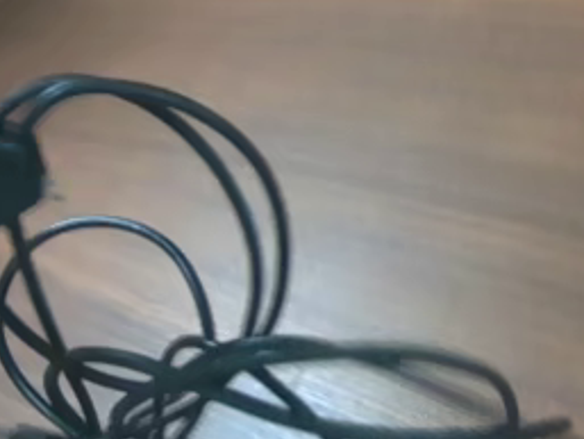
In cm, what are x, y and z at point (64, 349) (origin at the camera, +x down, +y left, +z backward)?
(9.2, 15.8, -54.6)

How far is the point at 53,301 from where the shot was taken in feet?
1.924

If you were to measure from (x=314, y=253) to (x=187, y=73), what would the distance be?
289mm

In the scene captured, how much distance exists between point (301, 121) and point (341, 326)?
8.10 inches

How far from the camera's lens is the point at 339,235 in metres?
0.504

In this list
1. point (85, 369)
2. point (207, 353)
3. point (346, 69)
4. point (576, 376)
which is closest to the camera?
point (576, 376)

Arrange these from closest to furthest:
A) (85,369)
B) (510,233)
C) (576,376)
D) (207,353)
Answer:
(576,376) → (510,233) → (207,353) → (85,369)

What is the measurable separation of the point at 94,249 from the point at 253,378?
21.0 cm

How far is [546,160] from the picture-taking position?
46.8cm

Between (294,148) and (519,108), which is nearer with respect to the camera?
(519,108)

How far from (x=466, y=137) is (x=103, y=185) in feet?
1.044

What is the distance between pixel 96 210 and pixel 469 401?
0.371 meters

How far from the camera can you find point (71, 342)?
1.798 feet

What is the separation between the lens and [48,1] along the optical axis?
95.6 centimetres

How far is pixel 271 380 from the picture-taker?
0.452 meters

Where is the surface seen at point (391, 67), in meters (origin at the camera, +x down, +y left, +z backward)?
(-0.124, -0.083, -0.599)

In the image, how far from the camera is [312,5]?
70.6 centimetres

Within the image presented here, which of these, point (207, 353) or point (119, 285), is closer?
point (207, 353)

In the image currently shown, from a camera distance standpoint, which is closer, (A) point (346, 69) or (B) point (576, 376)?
(B) point (576, 376)

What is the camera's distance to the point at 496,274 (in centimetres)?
43.1

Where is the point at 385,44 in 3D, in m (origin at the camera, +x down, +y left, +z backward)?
(-0.148, -0.080, -0.620)

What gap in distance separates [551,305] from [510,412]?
0.221 feet

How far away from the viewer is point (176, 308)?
52.6 cm
